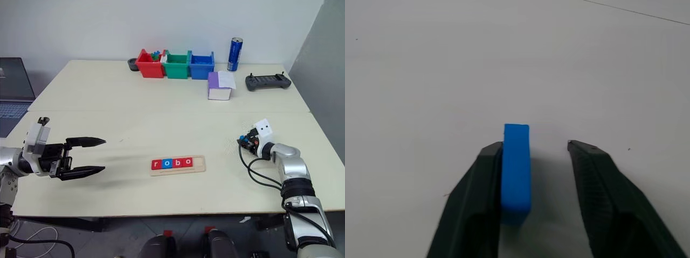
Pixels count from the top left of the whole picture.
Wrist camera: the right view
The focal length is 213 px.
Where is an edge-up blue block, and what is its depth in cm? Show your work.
Position in the image: (516, 172)
Endpoints: (501, 174), (530, 174)
Size in pixels = 530 − 501 = 29 px
Physical size ≈ 1.0 cm
Depth = focal length × physical size ÷ size in pixels = 213 × 1.0 ÷ 29 = 7.3 cm
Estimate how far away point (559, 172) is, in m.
0.09
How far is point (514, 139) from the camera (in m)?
0.08
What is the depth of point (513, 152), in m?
0.08
